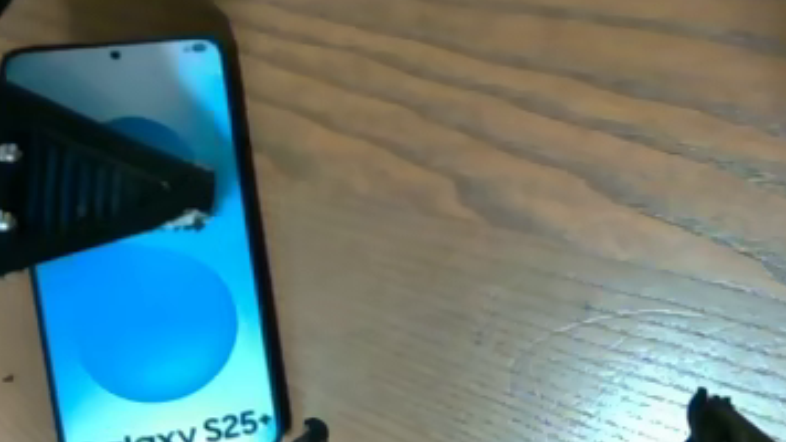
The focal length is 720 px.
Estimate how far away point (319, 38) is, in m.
0.24
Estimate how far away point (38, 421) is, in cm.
37.2
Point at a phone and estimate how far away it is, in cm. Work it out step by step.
Position in the image: (155, 310)
Edge pixels: (34, 274), (263, 240)
Apparent span = sqrt((263 - 34)^2 + (274 - 240)^2) = 232 px
Real span ≈ 8.1 cm
Depth = focal length * real span / apparent span = 720 * 8.1 / 232 = 25.1 cm
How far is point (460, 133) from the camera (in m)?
0.22
